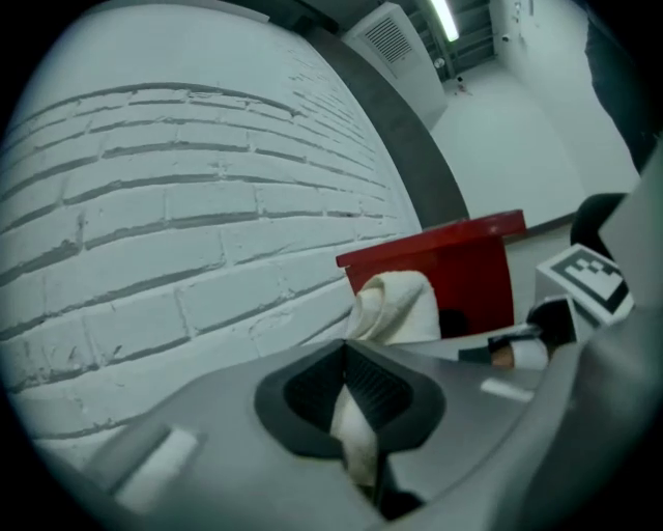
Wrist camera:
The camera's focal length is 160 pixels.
Which is the more distant of point (x=306, y=358) and point (x=277, y=317)?
Answer: Point (x=277, y=317).
Out of point (x=218, y=344) and point (x=335, y=266), which is closer in?
Answer: Point (x=218, y=344).
Checking: how far is point (x=234, y=360) from my camera right now?
Answer: Around 14.1 centimeters.
Along the viewing direction, how far away is point (x=325, y=201)?
Answer: Around 30.1 centimeters.
